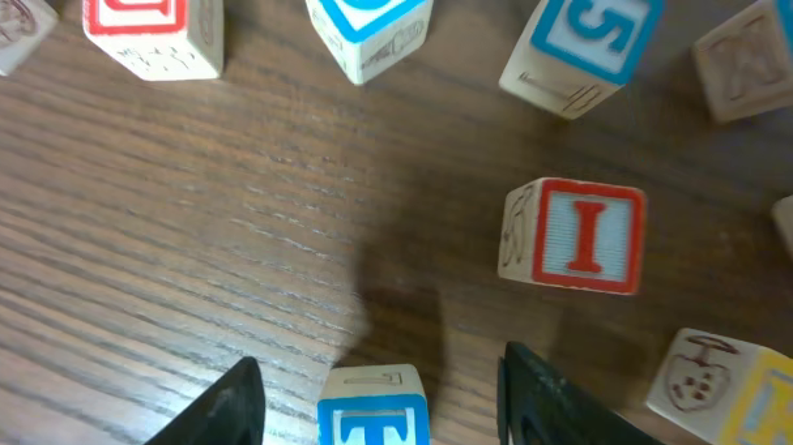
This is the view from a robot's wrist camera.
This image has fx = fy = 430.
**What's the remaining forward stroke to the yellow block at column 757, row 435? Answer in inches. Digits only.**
0.4

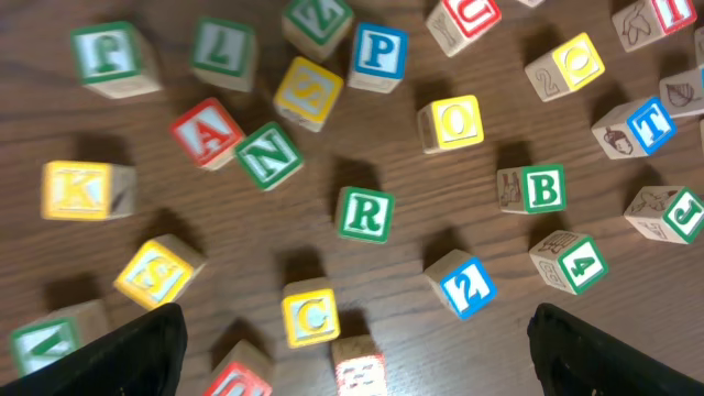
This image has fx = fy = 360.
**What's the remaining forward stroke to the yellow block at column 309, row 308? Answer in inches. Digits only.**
3.4

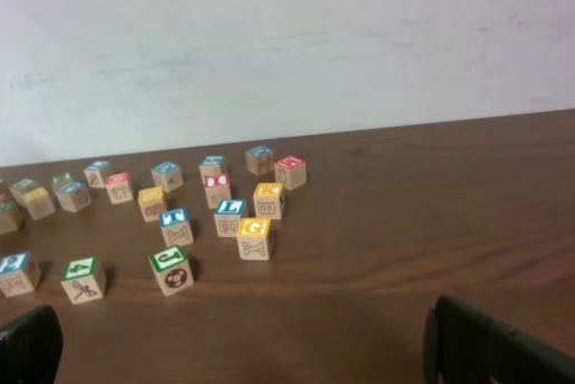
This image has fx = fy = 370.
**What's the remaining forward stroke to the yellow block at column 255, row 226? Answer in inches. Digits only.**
9.5

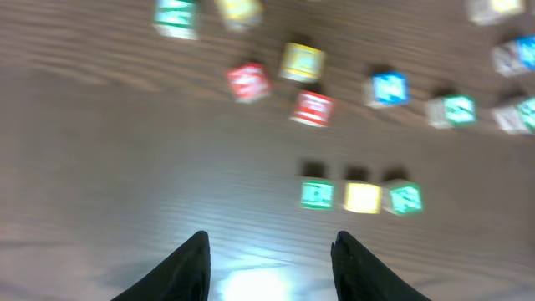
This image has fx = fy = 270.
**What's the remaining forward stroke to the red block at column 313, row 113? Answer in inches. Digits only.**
7.9

